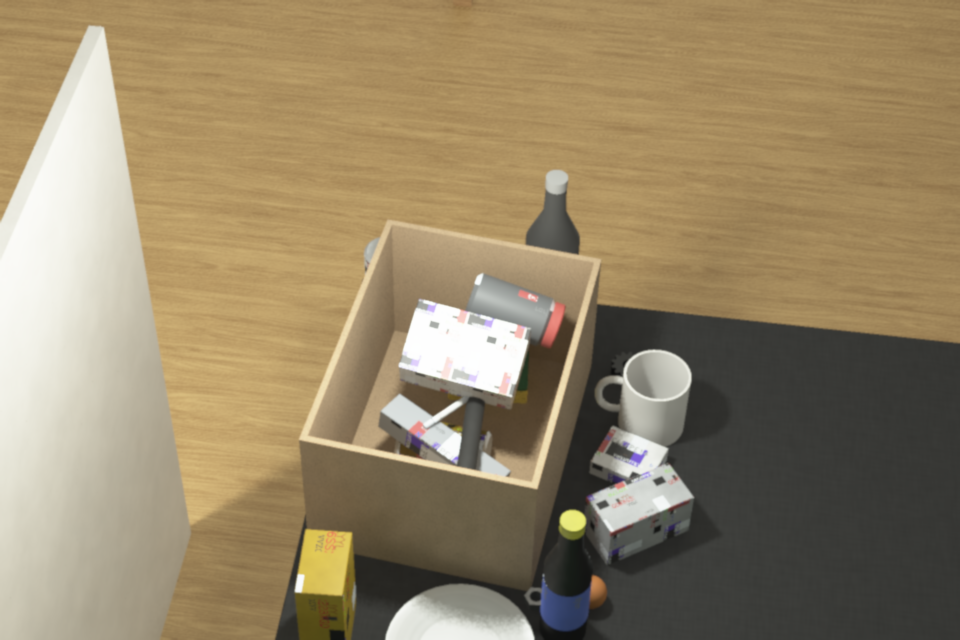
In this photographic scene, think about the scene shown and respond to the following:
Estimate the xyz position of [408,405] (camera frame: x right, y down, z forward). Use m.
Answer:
(-0.096, 0.114, 2.379)

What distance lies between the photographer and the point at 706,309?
3657 millimetres

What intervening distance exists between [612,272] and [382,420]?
1427mm

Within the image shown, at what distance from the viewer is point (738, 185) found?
12.829 ft

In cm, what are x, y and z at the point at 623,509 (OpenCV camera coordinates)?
(18.6, 24.5, 230.5)

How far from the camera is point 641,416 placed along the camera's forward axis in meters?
2.426

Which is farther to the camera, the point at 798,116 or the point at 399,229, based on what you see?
the point at 798,116

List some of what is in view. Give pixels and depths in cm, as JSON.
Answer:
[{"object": "mug", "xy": [652, 383], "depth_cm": 250.3}]

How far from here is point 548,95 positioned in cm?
410.3

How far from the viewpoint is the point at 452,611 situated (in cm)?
227.5

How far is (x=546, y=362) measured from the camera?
2.569 metres

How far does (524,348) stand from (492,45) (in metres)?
1.999

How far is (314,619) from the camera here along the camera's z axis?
7.072 ft

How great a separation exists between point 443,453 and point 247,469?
1.101 metres

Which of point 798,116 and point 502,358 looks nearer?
point 502,358

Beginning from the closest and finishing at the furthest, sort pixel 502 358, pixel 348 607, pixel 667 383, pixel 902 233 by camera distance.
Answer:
1. pixel 348 607
2. pixel 502 358
3. pixel 667 383
4. pixel 902 233

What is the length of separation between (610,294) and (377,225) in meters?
0.526

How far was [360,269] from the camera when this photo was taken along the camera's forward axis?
371.7cm
